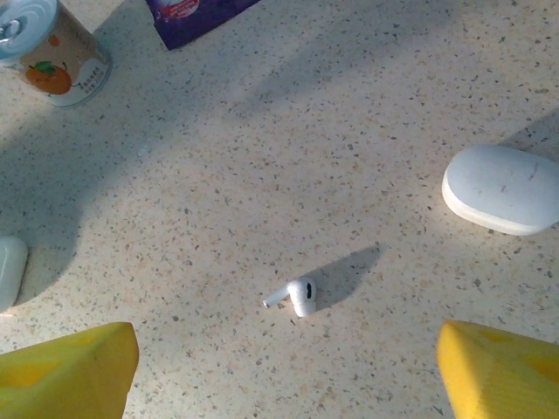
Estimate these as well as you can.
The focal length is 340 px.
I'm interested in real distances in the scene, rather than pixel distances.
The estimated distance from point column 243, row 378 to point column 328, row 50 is 9.4 inches.
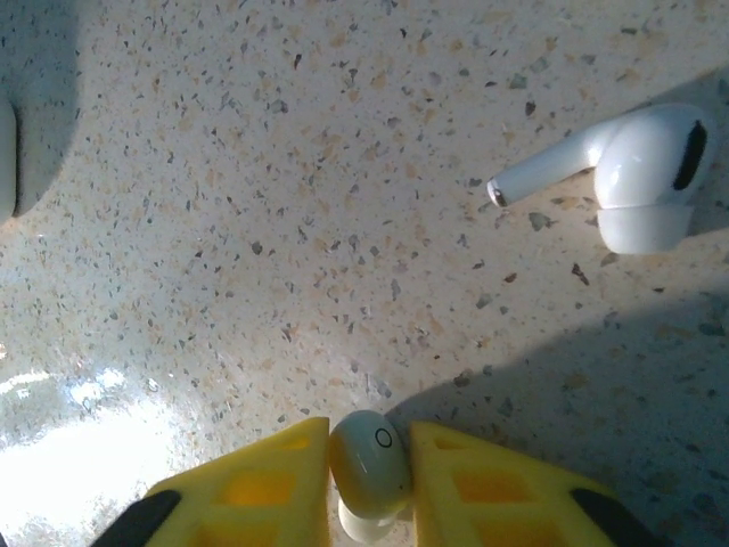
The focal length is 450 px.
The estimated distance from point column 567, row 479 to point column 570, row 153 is 2.0 inches.
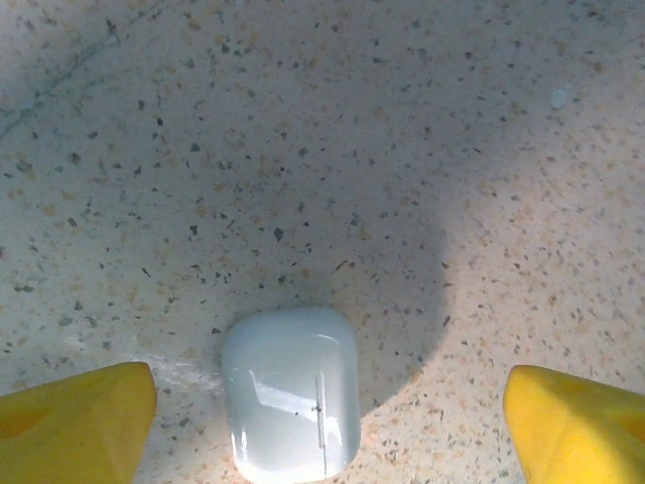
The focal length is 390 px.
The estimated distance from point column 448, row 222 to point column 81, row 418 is 4.9 inches.
